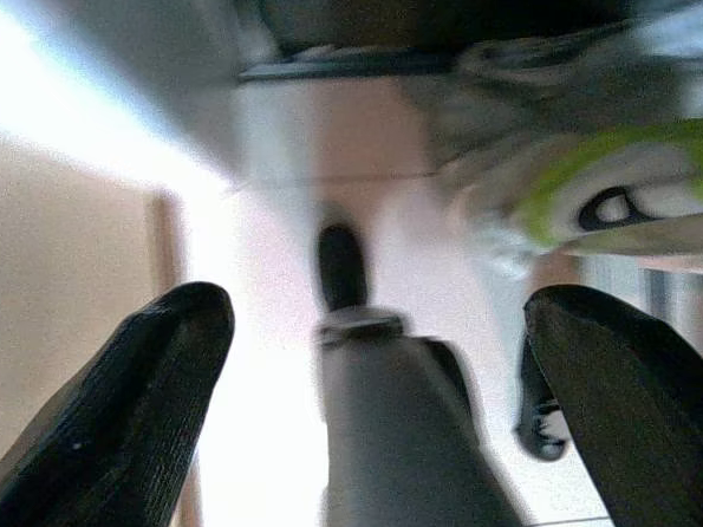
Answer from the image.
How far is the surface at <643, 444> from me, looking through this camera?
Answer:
approx. 70 mm
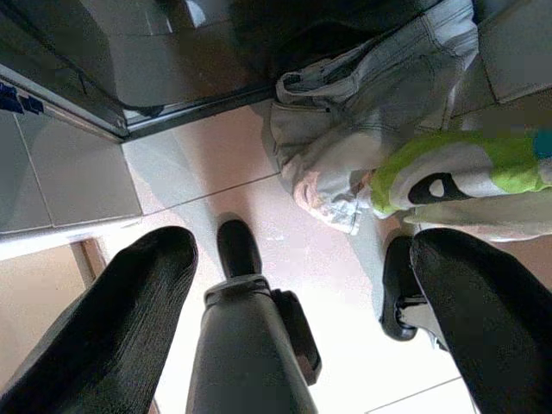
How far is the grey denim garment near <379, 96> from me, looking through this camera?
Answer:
approx. 544 mm
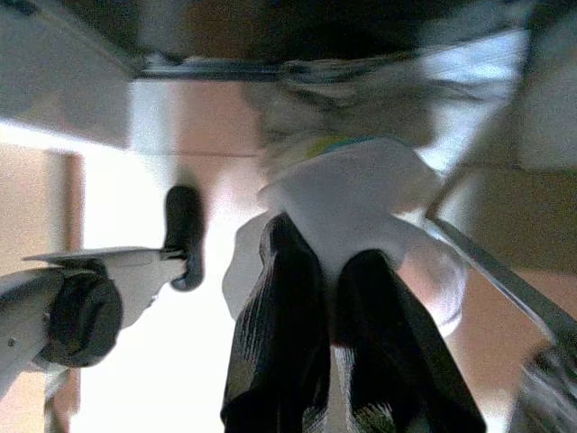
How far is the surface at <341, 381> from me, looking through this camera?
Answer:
approx. 73 mm
